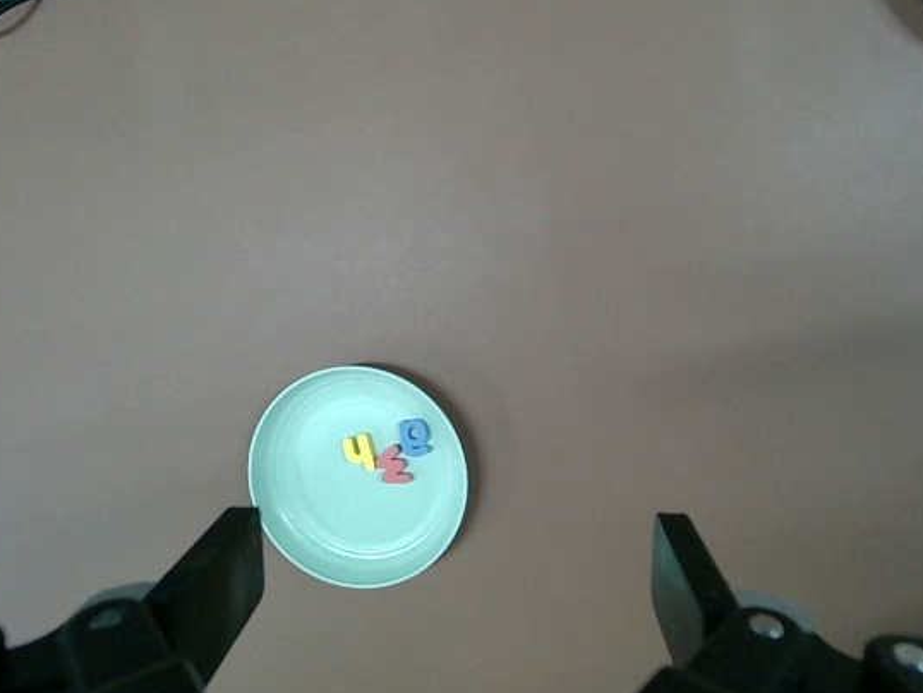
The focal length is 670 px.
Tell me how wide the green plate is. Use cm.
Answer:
19.8
